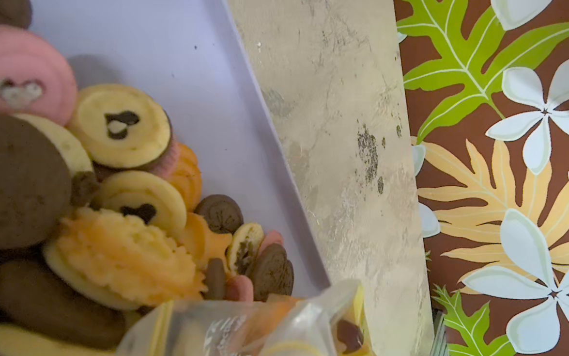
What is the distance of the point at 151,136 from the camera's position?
0.126m

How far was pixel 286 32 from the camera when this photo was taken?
0.236m

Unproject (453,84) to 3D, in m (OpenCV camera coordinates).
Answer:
(0.254, -0.131, 0.462)

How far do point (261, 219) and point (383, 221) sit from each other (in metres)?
0.210

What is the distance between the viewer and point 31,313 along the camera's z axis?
0.080 m

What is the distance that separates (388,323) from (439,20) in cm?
39.7

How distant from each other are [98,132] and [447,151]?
1.634 feet

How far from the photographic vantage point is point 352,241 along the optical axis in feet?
0.988

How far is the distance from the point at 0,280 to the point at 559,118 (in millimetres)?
540

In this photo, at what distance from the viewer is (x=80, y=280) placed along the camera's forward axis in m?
0.090

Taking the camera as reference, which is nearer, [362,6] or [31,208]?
[31,208]

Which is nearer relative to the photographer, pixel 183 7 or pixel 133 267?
pixel 133 267

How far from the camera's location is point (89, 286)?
0.090m

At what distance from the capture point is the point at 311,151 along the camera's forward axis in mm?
253

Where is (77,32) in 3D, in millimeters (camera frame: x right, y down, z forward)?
(-72, -48, 134)

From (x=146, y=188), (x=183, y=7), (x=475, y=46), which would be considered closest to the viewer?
(x=146, y=188)

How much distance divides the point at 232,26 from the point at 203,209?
87mm

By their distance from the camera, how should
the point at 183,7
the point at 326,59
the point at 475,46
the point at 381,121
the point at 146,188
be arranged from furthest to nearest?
the point at 475,46
the point at 381,121
the point at 326,59
the point at 183,7
the point at 146,188

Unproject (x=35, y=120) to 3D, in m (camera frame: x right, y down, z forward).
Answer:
(-0.065, -0.014, 0.101)

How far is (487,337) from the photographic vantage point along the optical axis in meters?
0.541

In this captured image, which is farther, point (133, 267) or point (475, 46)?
point (475, 46)

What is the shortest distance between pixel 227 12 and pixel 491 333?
25.42 inches

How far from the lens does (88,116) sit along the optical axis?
119 mm
